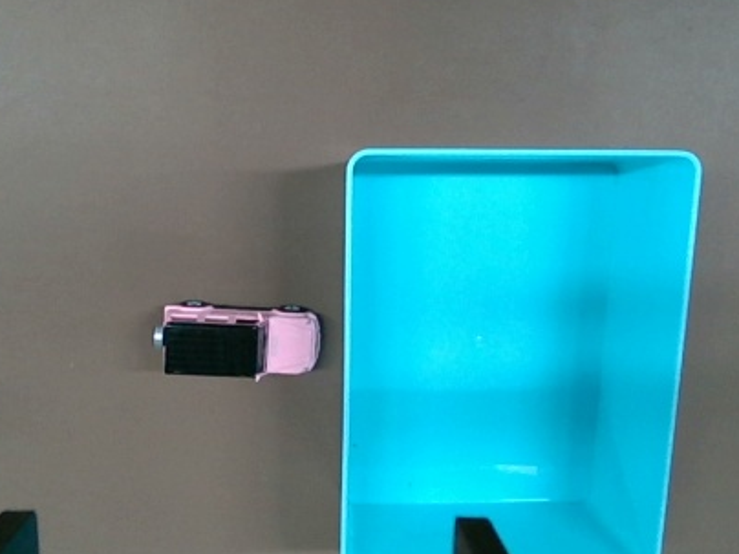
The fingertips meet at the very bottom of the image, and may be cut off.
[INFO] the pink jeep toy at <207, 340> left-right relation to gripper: left
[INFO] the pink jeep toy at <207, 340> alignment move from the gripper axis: left: 2.2 inches / down: 1.5 inches
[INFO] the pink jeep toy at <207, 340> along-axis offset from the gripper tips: 15.0 inches
